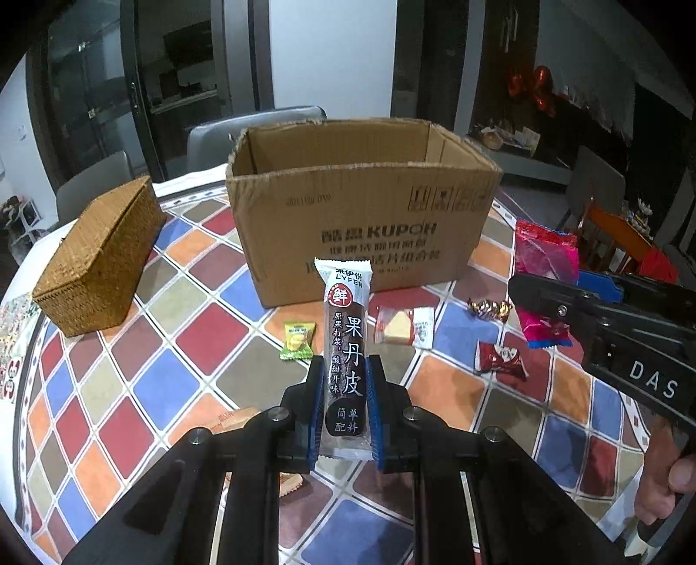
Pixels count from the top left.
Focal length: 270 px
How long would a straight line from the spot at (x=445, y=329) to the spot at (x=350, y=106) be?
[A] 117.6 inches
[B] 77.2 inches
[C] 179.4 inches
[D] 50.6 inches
D
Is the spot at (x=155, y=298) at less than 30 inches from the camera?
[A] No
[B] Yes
B
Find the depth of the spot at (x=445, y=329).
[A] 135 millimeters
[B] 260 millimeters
B
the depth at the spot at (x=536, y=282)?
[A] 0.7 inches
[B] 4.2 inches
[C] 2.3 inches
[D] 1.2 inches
B
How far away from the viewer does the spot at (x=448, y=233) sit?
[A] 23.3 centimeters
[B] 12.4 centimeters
A
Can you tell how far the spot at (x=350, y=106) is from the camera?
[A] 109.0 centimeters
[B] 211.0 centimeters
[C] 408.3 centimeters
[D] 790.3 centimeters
A
